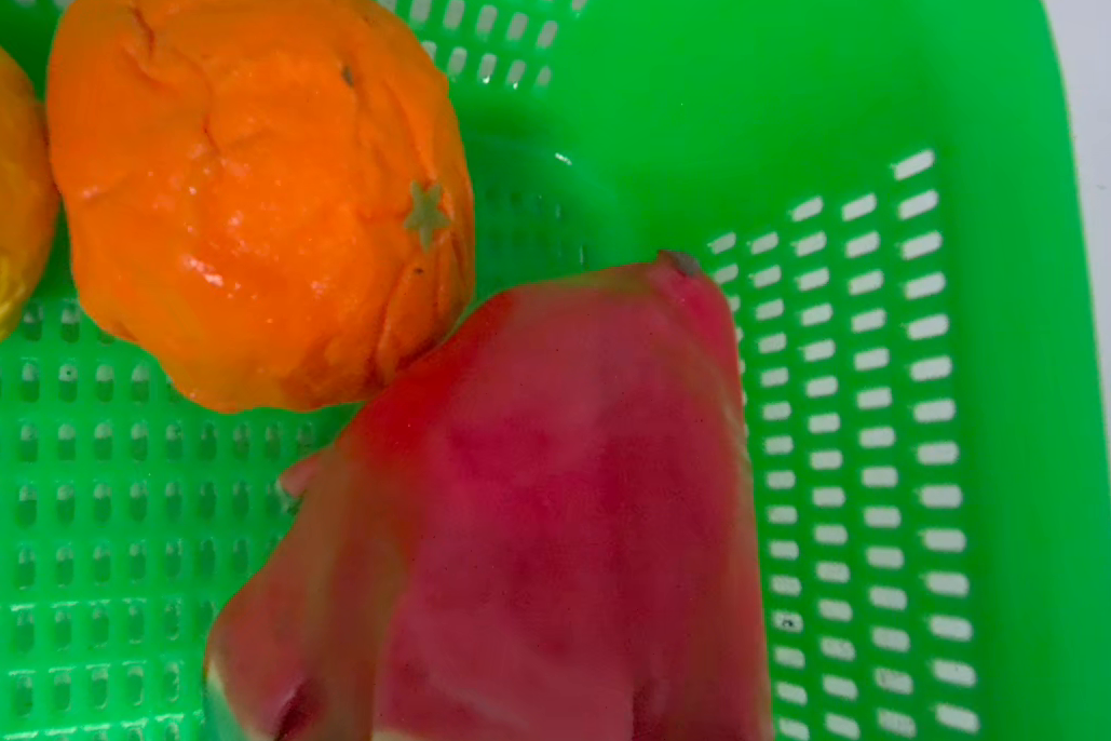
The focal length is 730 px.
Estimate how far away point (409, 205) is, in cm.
11.2
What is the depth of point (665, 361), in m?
0.11
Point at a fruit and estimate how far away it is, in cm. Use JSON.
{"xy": [255, 132], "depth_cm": 10.1}
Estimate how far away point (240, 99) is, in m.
0.10
